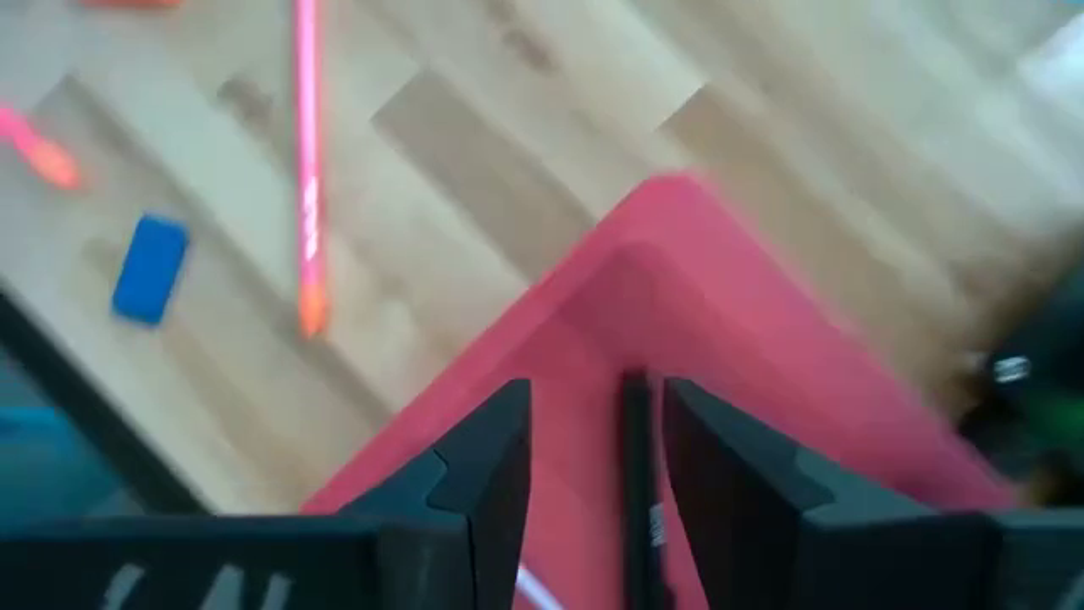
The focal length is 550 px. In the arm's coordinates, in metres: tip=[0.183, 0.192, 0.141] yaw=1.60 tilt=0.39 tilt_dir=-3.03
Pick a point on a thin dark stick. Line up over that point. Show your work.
Thin dark stick: pixel (637, 458)
Where the gripper would land: (586, 354)
Gap right in the image: about 0.024 m
Gap up in the image: about -0.047 m
Image right, in the arm's axes = (cos(yaw), sin(yaw)) = (cos(1.60), sin(1.60)) = (-0.029, 1.000)
Image up, in the arm's axes = (-sin(yaw), cos(yaw)) = (-1.000, -0.029)
Move = gap right * image right + gap up * image up = 0.024 * (-0.029, 1.000) + (-0.047) * (-1.000, -0.029) = (0.046, 0.025) m
New position = tip + move = (0.183, 0.192) + (0.046, 0.025) = (0.229, 0.217) m
Length of the move = sqrt(0.046^2 + 0.025^2) = 0.052 m
Lined up before the move (within 0.02 m)? 0.052 >= 0.02, so no
